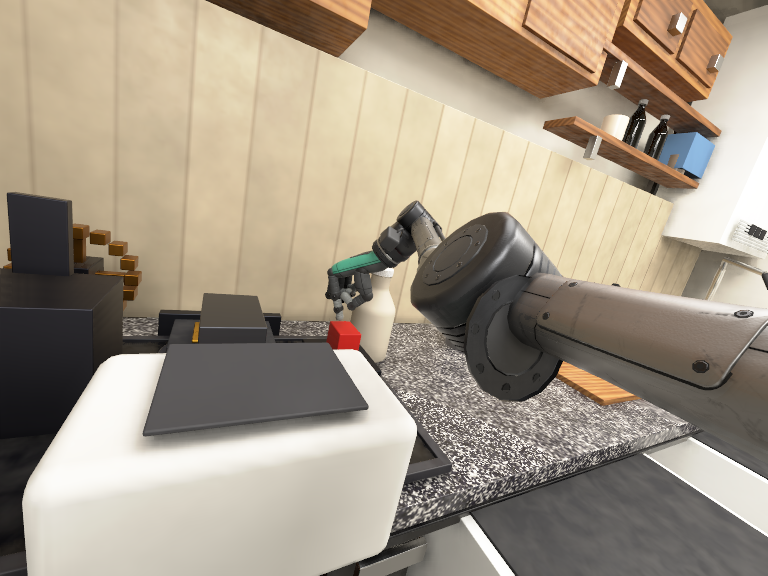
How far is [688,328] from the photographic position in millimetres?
108

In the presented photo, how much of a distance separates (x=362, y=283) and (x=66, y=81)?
0.701 m

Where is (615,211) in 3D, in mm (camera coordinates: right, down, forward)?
(1087, -359, 1507)

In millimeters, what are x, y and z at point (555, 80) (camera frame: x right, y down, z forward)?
(623, -754, 1166)

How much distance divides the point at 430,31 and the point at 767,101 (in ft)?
5.335

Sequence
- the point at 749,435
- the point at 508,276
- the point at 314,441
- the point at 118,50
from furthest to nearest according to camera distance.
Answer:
the point at 118,50 > the point at 314,441 > the point at 508,276 > the point at 749,435

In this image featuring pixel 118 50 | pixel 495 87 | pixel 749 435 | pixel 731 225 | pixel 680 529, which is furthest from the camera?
pixel 731 225

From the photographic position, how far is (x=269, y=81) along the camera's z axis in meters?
0.765

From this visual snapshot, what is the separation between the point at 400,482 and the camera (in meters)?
0.339

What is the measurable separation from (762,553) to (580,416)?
318mm

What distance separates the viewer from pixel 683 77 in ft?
4.373

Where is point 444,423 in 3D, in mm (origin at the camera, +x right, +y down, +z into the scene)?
(120, 269, 637)

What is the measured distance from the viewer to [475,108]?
4.096 feet

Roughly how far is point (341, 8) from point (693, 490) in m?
1.294

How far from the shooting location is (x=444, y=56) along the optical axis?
1.133 metres

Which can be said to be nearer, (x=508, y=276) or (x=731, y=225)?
(x=508, y=276)

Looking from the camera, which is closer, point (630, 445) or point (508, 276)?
point (508, 276)

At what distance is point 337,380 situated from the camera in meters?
0.345

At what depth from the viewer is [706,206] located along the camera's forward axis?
1.595 m

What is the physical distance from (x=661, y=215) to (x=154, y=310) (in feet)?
7.430

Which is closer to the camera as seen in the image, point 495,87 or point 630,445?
point 630,445

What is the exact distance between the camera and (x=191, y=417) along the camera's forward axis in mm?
251

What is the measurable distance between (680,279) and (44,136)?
288.7 cm
